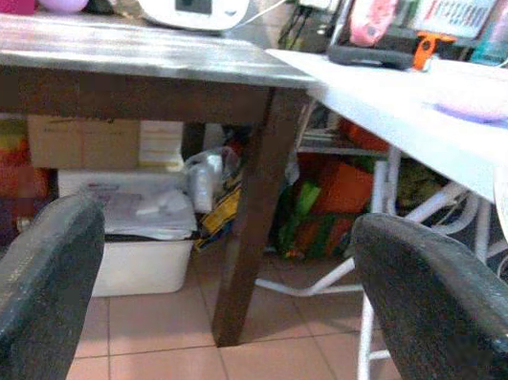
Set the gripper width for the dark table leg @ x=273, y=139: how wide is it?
0.073 meters
